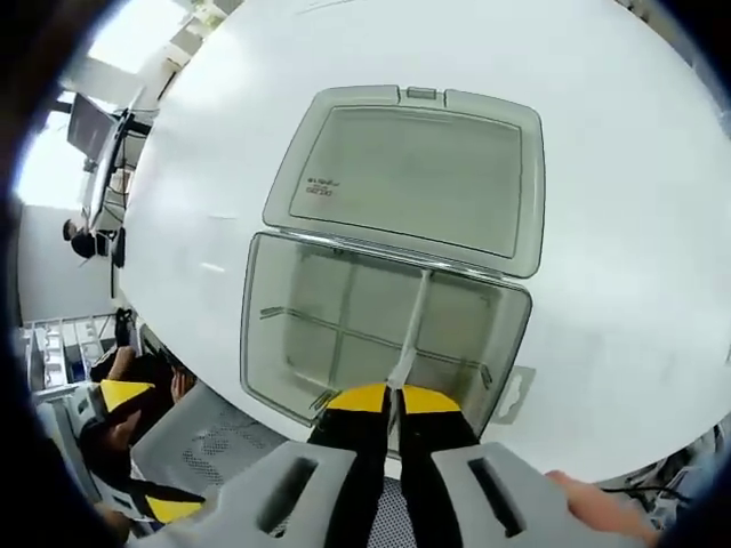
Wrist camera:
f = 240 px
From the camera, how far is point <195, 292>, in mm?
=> It's 214 millimeters away.
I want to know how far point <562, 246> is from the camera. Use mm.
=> Its depth is about 132 millimeters.
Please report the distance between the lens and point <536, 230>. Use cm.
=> Looks like 10.8 centimeters.
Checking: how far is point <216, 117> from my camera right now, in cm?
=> The camera is 21.0 centimeters from point <216, 117>.
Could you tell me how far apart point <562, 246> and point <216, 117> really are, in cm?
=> Best guess: 41.0 centimeters.
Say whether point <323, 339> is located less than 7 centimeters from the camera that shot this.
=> no
